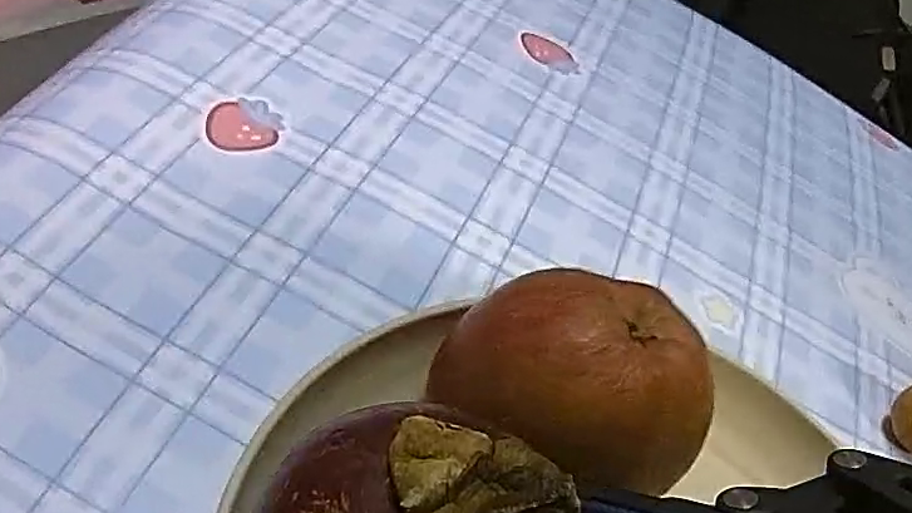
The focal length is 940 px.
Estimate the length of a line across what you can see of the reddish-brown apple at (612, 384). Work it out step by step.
Actual size ≈ 6.0 cm
Opposite edges: (473, 304), (706, 438)
Apparent size = √((706 − 473)² + (438 − 304)²) = 269 px
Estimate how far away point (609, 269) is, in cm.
30.5
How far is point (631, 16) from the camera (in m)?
0.45
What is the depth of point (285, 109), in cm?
30.5
